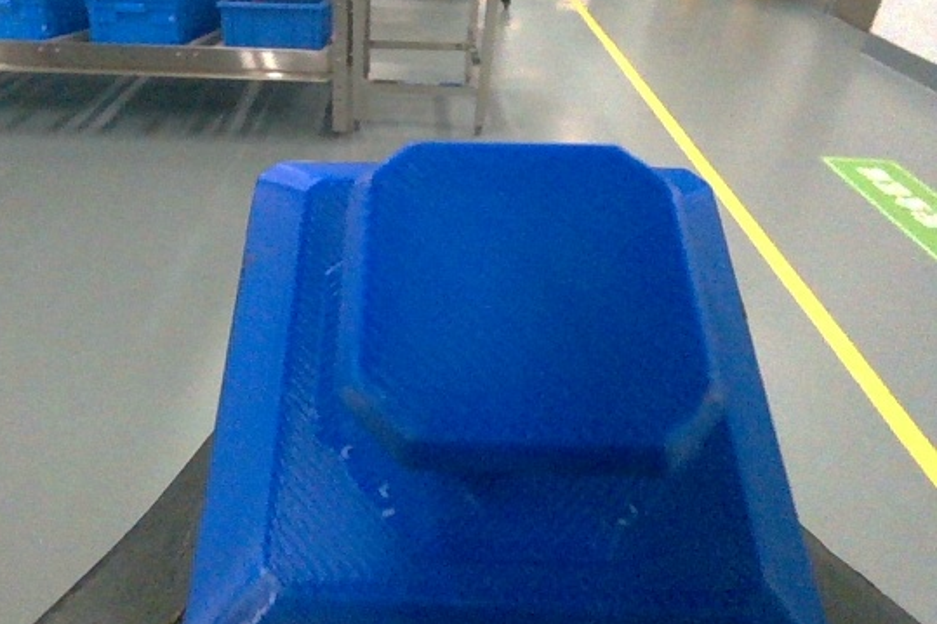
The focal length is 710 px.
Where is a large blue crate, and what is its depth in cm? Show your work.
Position in the image: (247, 25)
Edge pixels: (221, 16), (331, 16)
Span in pixels = 331 − 221 = 110 px
Physical span ≈ 35.9 cm
Depth = focal length × physical span / span in pixels = 710 × 35.9 / 110 = 231.7 cm
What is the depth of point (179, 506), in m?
0.070
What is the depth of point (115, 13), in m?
2.334
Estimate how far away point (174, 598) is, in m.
0.063
